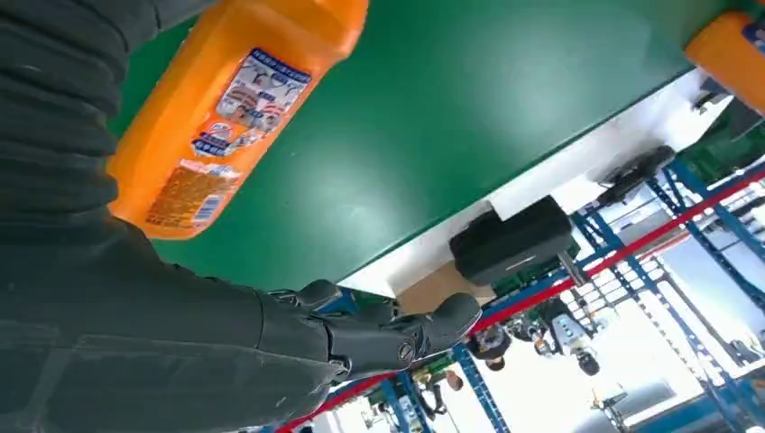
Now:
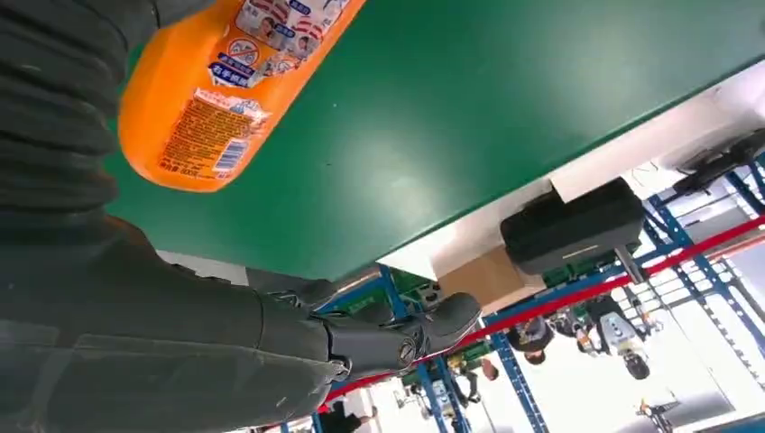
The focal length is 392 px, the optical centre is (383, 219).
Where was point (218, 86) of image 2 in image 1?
[199, 156]
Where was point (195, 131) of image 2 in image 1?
[178, 191]
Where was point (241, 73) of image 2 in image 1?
[218, 146]
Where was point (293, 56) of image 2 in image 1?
[261, 130]
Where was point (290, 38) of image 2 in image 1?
[258, 118]
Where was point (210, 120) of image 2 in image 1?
[191, 182]
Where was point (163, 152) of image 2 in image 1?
[150, 210]
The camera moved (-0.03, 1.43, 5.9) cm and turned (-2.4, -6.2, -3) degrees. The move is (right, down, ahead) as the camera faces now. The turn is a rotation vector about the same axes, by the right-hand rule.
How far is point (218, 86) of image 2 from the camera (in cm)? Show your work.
In image 1: (199, 156)
Lens distortion: small
Corrected for the turn = (199, 156) rotated by (2.4, 6.2, 3) degrees = (251, 134)
Shift in y = 134 - 86 = 48 px
Pixels from centre = 134 - 219 = -85 px
Depth = (focal length * move down - pixels from centre * move ahead) / shift = (392 * 1.43 - (-85) * 5.9) / 48 = (560.56 - (-501.5)) / 48 = 1062.06 / 48 = 22.1 cm
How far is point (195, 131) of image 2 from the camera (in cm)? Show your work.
In image 1: (178, 191)
Lens distortion: small
Corrected for the turn = (178, 191) rotated by (2.4, 6.2, 3) degrees = (231, 167)
Shift in x = 231 - 195 = 36 px
Pixels from centre = 231 - 383 = -152 px
Depth = (focal length * move right - pixels from centre * move ahead) / shift = (392 * (-0.03) - (-152) * 5.9) / 36 = (-11.76 - (-896.8)) / 36 = 885.04 / 36 = 24.6 cm
